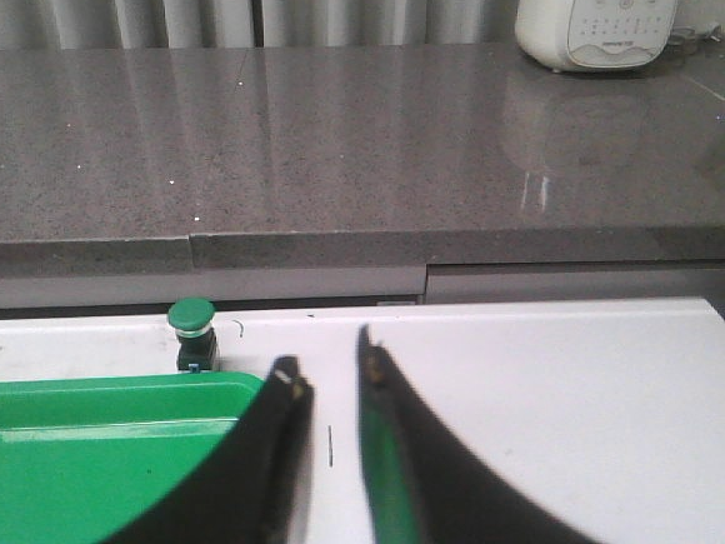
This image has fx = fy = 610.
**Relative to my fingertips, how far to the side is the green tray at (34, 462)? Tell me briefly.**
About 22.1 cm left, I think.

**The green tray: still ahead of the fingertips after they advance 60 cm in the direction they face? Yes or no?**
no

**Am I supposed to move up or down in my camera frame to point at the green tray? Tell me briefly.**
Down, as the camera sees it.

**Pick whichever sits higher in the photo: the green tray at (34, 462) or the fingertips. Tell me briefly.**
In the photo, the fingertips appear higher than the green tray at (34, 462).

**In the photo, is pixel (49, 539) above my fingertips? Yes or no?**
No.

